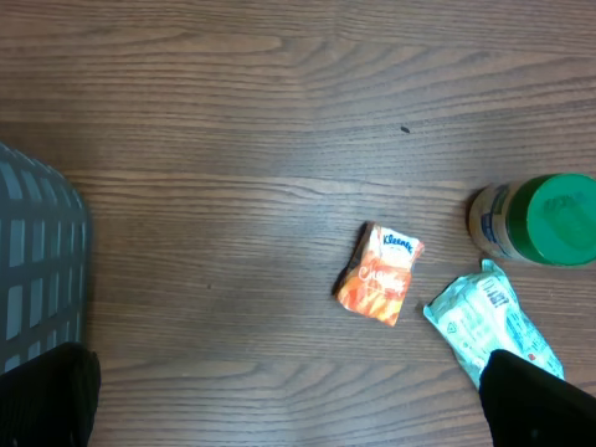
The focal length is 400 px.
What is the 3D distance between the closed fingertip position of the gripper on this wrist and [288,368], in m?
0.276

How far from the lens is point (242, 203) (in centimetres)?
35.1

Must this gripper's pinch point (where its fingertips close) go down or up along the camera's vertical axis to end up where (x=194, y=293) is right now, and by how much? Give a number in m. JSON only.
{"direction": "down", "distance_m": 0.027}

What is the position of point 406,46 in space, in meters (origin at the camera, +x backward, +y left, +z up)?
(-0.360, -0.096, 0.157)

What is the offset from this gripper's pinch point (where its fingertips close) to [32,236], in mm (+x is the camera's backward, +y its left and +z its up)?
(-138, 153, 26)

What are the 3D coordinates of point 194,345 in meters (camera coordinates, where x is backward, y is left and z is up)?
(-0.349, 0.091, -0.107)

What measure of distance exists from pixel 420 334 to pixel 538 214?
0.475 ft

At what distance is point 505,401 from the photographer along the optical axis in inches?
3.40

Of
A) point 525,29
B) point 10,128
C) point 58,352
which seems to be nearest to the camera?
point 58,352

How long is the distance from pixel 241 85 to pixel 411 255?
0.204m

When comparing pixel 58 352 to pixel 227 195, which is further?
pixel 227 195

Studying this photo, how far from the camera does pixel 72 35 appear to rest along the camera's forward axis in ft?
1.117

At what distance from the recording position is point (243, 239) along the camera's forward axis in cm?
35.1

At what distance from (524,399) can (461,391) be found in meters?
0.325

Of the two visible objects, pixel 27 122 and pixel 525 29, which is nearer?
pixel 27 122

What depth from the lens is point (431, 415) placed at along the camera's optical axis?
0.364 metres

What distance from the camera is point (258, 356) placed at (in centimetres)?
35.3

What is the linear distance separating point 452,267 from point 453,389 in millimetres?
110

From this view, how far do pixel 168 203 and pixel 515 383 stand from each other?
311 millimetres

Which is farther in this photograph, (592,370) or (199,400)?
(592,370)

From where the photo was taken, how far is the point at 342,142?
0.356 meters

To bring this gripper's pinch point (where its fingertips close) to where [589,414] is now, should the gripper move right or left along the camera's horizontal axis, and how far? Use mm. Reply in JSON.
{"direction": "right", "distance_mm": 50}

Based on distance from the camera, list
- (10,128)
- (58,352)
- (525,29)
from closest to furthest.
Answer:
1. (58,352)
2. (10,128)
3. (525,29)

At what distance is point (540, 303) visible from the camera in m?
0.370

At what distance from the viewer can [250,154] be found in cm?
35.1

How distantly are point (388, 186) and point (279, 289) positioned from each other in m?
0.132

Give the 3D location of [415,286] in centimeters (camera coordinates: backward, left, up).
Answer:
(-36.2, -10.4, -5.6)
